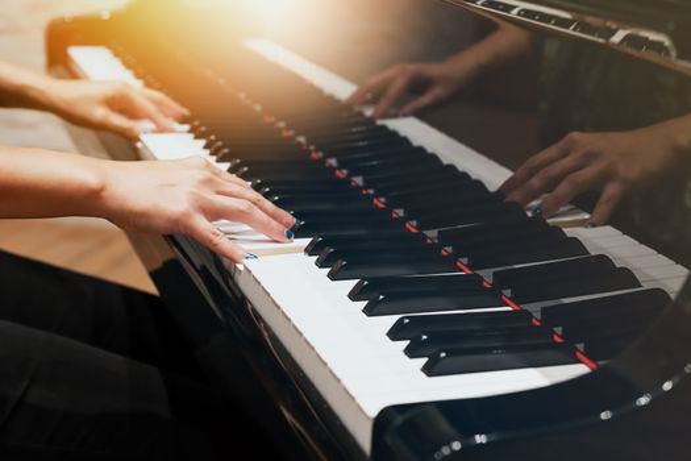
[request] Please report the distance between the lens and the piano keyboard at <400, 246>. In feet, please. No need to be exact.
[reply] 5 feet
